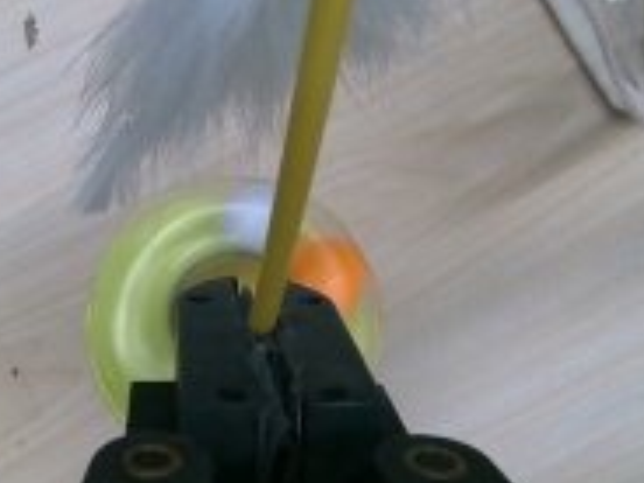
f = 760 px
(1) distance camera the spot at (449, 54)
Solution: It's 353 millimetres away.
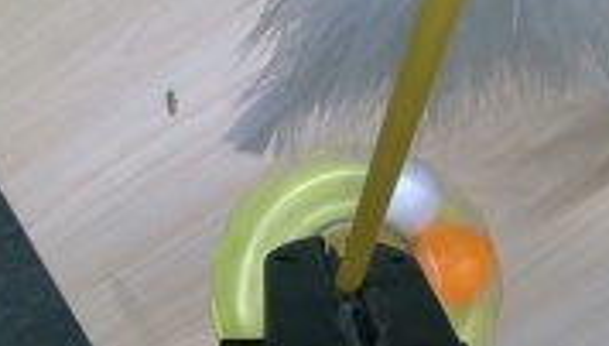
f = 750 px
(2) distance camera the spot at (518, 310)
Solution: It's 392 millimetres away.
